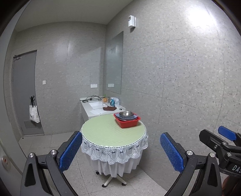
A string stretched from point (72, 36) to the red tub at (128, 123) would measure 91.8 in.
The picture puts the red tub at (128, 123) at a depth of 31.8 in.
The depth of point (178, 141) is 28.5 in.
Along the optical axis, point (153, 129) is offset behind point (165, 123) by 5.9 in.
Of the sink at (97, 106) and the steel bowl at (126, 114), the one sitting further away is the sink.
